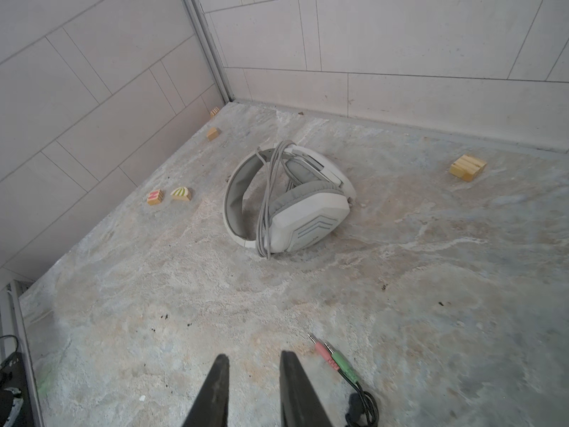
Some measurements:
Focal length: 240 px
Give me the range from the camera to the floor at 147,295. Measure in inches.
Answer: 15.2
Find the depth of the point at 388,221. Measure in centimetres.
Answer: 37.2
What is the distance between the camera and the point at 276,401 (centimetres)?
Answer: 26.4
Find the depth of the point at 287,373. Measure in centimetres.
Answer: 7.8
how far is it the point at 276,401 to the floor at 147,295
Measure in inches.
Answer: 10.6
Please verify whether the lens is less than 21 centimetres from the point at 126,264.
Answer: Nope.
